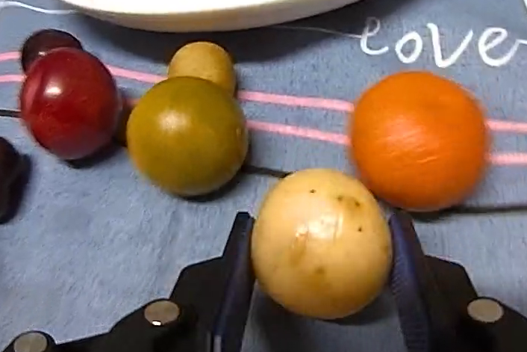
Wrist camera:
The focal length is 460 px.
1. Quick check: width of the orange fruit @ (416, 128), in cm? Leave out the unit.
4.0
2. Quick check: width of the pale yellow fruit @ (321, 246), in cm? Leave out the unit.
3.3
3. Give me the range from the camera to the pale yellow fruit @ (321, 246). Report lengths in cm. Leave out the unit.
9.8
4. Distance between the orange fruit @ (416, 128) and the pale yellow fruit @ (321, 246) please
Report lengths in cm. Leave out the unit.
4.5
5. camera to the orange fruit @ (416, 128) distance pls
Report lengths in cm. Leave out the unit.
12.5
